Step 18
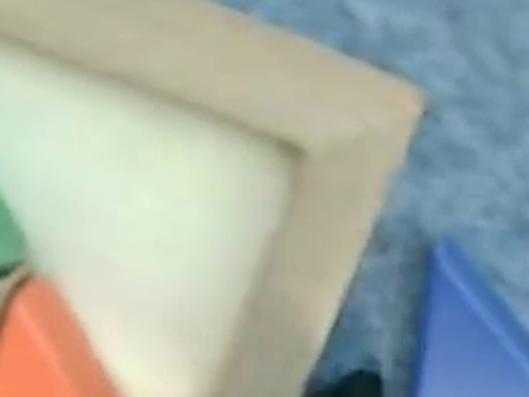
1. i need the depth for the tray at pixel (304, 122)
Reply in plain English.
Roughly 9.8 cm.
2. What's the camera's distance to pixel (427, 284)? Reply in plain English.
About 10.4 cm from the camera.
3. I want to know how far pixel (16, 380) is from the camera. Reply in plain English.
11.3 cm.
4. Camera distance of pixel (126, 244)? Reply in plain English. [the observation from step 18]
Pixel (126, 244) sits about 11.2 cm away.
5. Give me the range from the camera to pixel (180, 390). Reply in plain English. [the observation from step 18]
Looks like 11.7 cm.
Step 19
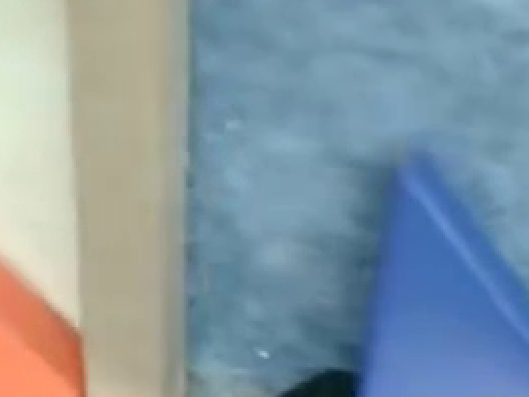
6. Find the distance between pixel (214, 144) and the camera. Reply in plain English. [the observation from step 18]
Estimated at 10.6 cm.
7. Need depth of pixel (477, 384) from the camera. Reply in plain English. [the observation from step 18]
It's 10.5 cm away.
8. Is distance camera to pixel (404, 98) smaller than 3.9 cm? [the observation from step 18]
nope
